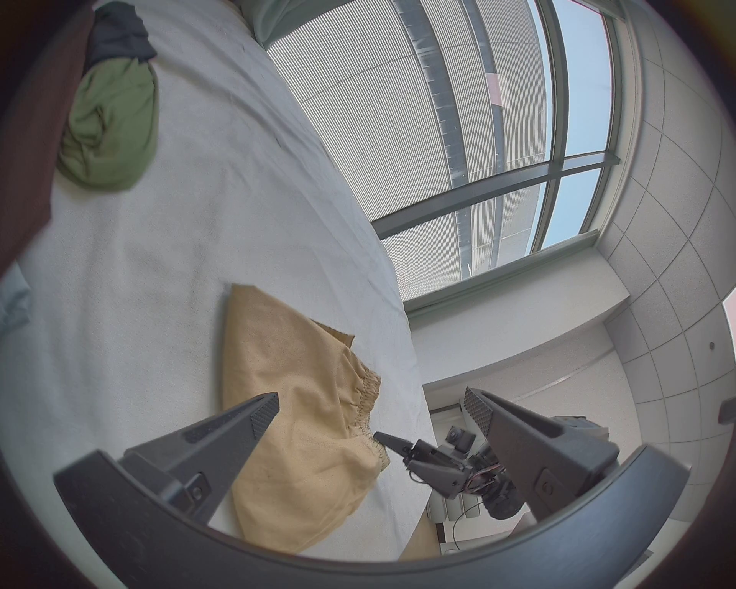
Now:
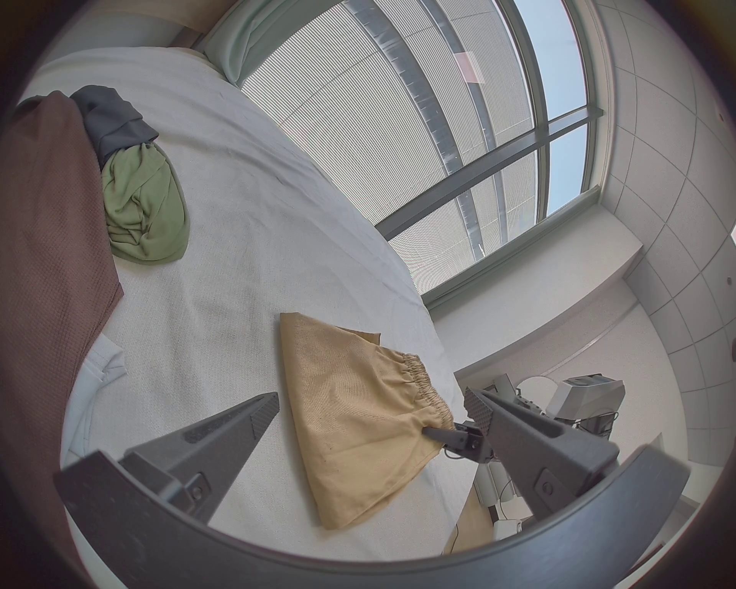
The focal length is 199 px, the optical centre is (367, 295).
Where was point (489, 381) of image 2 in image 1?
[454, 400]
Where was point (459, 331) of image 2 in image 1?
[432, 345]
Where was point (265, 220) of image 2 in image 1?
[248, 176]
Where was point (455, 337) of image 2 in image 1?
[427, 350]
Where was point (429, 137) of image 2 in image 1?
[442, 150]
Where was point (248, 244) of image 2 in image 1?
[219, 195]
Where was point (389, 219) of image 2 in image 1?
[384, 220]
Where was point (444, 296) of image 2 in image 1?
[422, 309]
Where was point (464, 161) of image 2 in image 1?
[470, 179]
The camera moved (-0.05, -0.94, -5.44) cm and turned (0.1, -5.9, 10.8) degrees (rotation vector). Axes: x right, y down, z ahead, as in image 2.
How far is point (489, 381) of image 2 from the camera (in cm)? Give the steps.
In image 1: (454, 400)
Lens distortion: too large to triangulate
Estimated depth ≈ 206.7 cm
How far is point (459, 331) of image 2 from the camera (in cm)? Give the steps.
In image 1: (432, 345)
Lens distortion: small
Without the rotation = (432, 345) rotated by (-0.1, 5.9, -10.8) degrees = (464, 332)
Disparity in x = 464 − 459 = 5 px, too small to triangulate
Estimated depth ≈ 192.7 cm
